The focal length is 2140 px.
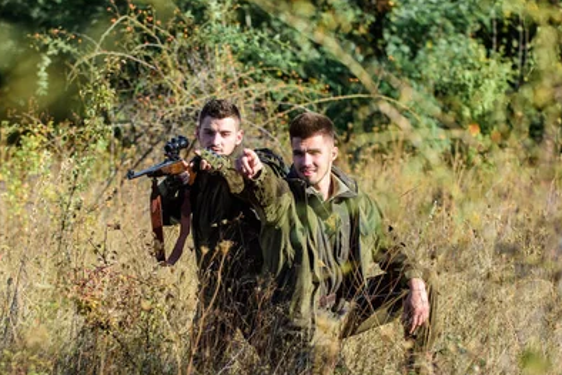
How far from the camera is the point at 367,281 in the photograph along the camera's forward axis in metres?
8.37

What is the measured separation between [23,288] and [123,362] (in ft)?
5.67

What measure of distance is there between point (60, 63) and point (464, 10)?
18.8 ft

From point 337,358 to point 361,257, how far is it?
411 millimetres

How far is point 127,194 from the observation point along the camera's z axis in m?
13.9

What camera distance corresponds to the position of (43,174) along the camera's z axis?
11180mm

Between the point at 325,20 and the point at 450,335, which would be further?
the point at 325,20

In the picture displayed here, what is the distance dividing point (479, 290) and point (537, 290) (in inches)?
24.3

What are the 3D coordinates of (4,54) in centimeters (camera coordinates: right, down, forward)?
(-287, -138, 2223)

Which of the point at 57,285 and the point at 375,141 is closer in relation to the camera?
the point at 57,285

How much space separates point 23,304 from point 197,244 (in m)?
1.50

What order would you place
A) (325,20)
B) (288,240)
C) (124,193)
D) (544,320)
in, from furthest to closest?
(325,20)
(124,193)
(544,320)
(288,240)

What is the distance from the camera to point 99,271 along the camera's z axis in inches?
331

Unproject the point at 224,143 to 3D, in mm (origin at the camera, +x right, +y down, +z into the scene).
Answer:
(-216, -170, 8219)

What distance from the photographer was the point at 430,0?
17823 millimetres

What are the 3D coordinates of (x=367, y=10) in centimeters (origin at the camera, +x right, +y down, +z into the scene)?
(75, -155, 1877)

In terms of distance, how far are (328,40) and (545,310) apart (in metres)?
4.67

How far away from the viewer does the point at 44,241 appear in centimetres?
1141

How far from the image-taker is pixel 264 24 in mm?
17268

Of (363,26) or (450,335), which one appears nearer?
(450,335)

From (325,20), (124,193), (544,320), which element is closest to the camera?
(544,320)

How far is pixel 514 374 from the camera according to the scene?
8.11 m

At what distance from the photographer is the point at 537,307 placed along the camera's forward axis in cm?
971
